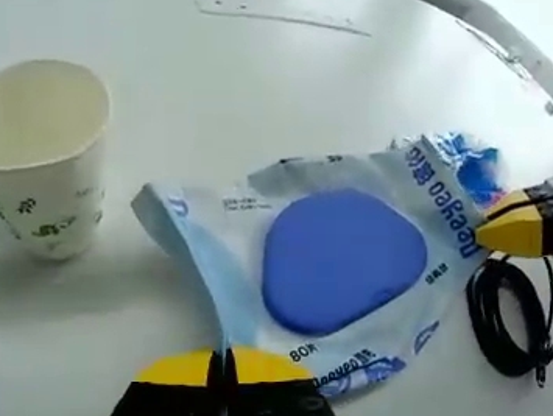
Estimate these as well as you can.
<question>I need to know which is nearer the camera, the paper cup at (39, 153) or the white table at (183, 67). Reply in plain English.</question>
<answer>Looking at the paper cup at (39, 153) and the white table at (183, 67), what sits nearer the lens is the paper cup.</answer>
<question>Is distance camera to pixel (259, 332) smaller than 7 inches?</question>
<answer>yes</answer>
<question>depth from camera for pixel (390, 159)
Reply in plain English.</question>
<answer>The z-distance from the camera to pixel (390, 159) is 8.4 inches.</answer>
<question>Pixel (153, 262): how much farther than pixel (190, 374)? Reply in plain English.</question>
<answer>Behind pixel (190, 374), at a greater camera distance, sits pixel (153, 262), by 2.8 inches.</answer>
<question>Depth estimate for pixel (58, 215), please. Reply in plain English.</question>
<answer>In camera coordinates, pixel (58, 215) has a depth of 4.3 inches.</answer>
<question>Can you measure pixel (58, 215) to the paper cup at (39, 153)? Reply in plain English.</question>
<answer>The distance from pixel (58, 215) to the paper cup at (39, 153) is 1.7 inches.</answer>
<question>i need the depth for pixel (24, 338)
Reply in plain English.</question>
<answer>The camera sees pixel (24, 338) at a depth of 4.4 inches.</answer>
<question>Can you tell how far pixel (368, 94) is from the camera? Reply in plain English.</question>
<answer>Judging by eye, pixel (368, 94) is 13.3 inches from the camera.</answer>
